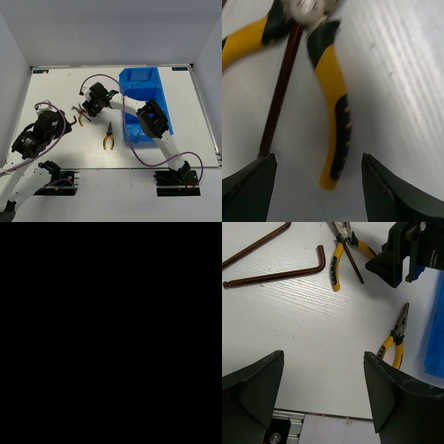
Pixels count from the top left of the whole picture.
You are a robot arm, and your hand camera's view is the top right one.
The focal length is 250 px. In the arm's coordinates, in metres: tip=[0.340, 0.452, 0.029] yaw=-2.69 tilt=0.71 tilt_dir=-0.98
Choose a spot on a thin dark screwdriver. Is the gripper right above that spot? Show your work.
Thin dark screwdriver: pixel (284, 70)
Going straight down, the gripper lands at: (320, 156)
Error right in the picture ≈ -0.021 m
Error up in the picture ≈ 0.051 m
Picture right, in the arm's axes = (cos(yaw), sin(yaw)) = (cos(-2.69), sin(-2.69)) = (-0.900, -0.436)
Picture up, in the arm's axes = (-sin(yaw), cos(yaw)) = (0.436, -0.900)
Move = error right * picture right + error up * picture up = -0.021 * (-0.900, -0.436) + 0.051 * (0.436, -0.900) = (0.041, -0.037) m
New position = tip + move = (0.340, 0.452) + (0.041, -0.037) = (0.381, 0.415) m
Length of the move = sqrt(0.041^2 + (-0.037)^2) = 0.055 m
Lined up (within 0.02 m)? 0.055 >= 0.02, so no
